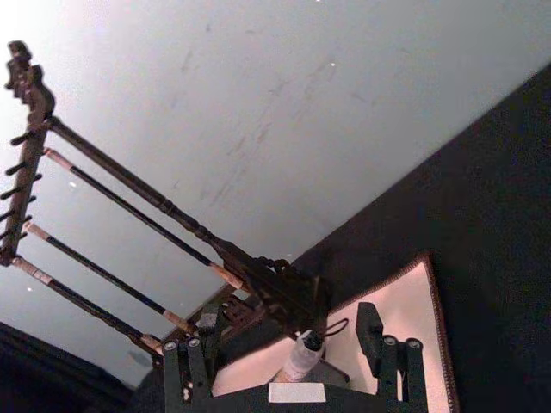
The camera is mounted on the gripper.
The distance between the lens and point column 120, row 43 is 399 millimetres.
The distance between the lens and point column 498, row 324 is 205 millimetres.
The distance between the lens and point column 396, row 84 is 359 millimetres.
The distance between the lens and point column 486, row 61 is 327 millimetres.
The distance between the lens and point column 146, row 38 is 389 millimetres.
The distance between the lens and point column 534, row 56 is 315 millimetres.
